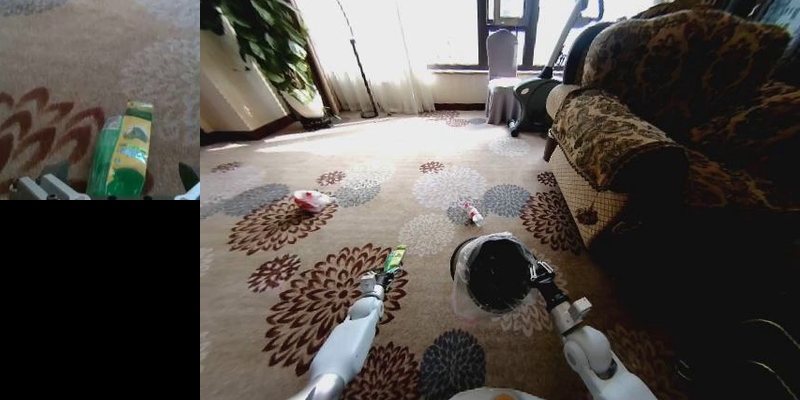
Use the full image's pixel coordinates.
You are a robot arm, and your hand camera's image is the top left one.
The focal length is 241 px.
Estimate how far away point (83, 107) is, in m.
0.41
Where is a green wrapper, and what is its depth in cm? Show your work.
Location: (122, 157)
Edges: (96, 145), (149, 153)
Span in the image = sqrt((149 - 96)**2 + (153 - 145)**2) = 54 px
True span ~ 6.8 cm
Distance from the camera = focal length * true span / span in the image = 241 * 6.8 / 54 = 30.3 cm
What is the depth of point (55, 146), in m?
0.35
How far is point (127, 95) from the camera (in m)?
0.43
